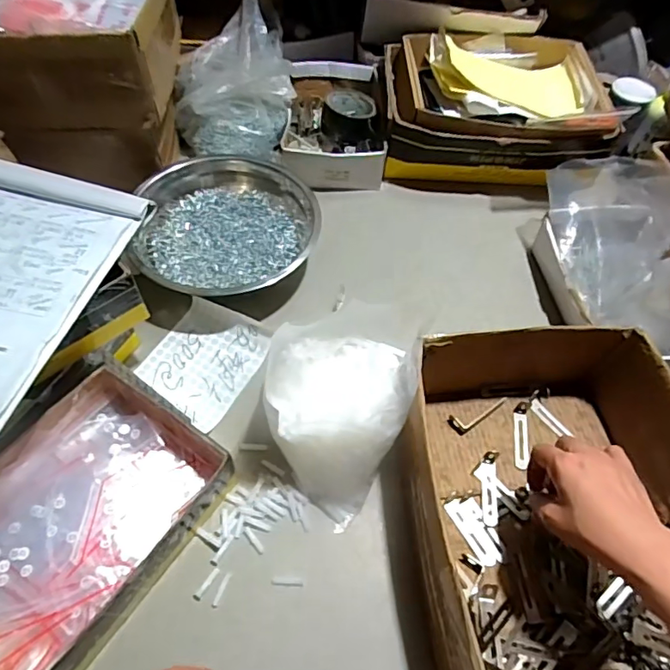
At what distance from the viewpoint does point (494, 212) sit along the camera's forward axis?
2.627ft

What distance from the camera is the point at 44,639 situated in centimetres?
43.6

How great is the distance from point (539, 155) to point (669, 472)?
47.8cm

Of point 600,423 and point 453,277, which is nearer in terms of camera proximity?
point 600,423

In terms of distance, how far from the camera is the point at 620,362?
22.35 inches

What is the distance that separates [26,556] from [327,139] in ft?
2.314

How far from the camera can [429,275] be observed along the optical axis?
0.724 metres

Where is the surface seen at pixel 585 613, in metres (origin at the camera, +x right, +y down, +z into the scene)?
(0.229, 0.255, 0.477)

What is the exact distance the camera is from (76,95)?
648 millimetres

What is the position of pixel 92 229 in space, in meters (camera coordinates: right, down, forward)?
(-0.246, -0.107, 0.528)

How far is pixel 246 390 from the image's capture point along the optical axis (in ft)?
2.034

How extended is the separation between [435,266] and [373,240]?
9.5cm

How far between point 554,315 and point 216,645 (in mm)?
558

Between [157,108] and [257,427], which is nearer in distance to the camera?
[257,427]

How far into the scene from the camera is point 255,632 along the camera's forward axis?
477mm

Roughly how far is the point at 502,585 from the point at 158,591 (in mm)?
326

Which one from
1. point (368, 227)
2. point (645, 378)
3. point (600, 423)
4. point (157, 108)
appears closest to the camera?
point (645, 378)

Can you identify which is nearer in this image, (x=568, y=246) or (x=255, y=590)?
(x=255, y=590)

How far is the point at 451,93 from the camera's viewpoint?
778 mm

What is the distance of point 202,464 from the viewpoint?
54.2 cm

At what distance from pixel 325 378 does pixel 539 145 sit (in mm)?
491

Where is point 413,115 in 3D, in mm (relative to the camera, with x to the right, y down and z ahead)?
(113, -316, 751)

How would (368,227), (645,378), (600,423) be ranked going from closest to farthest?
(645,378) < (600,423) < (368,227)
